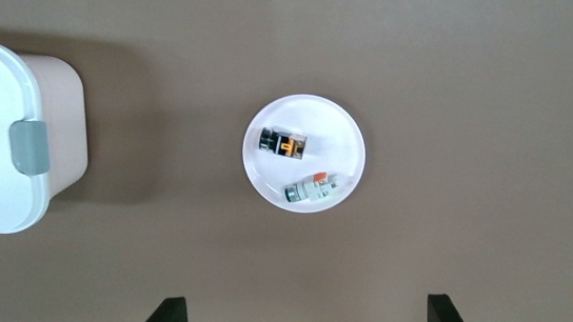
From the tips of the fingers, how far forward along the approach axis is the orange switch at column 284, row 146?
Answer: 43.4 centimetres.
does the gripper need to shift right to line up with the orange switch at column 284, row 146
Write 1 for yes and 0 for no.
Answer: 0
